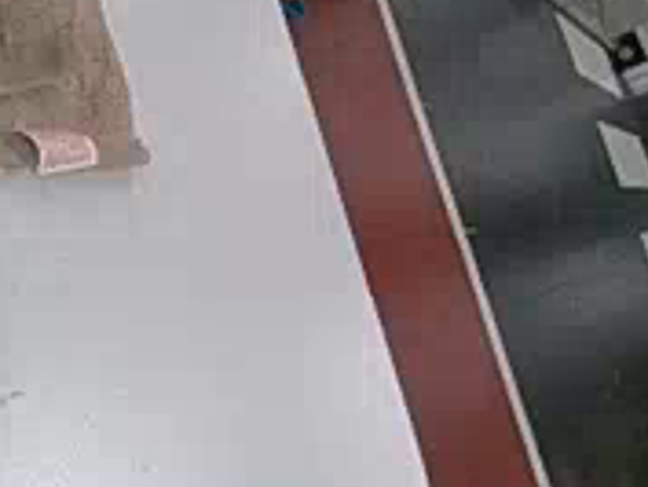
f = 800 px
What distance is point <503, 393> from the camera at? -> Around 298.0 centimetres.
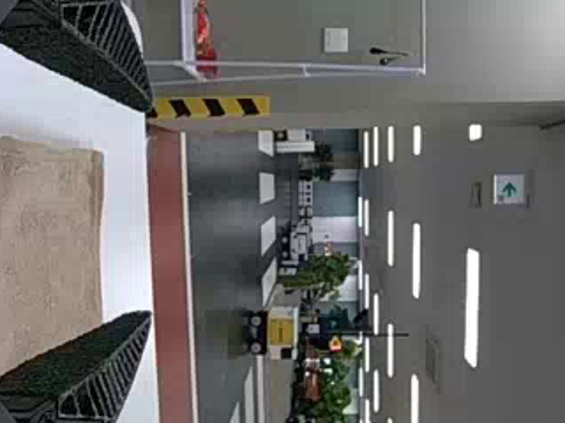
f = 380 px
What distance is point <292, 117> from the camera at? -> Around 227.9 centimetres.
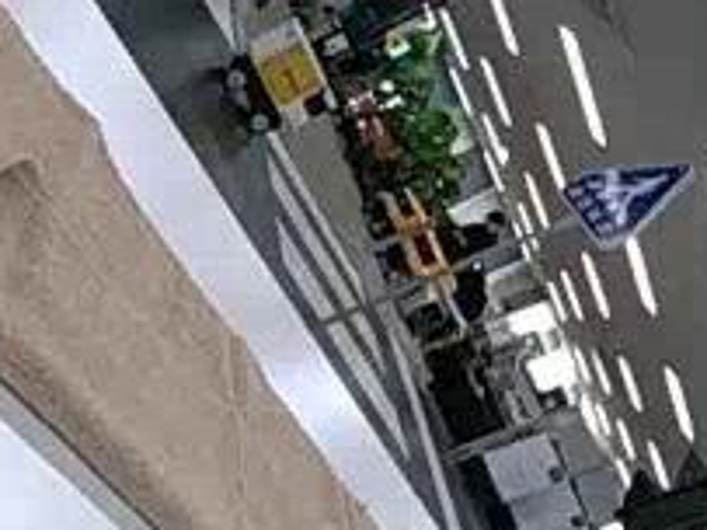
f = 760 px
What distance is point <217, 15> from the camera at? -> Around 680.9 centimetres.
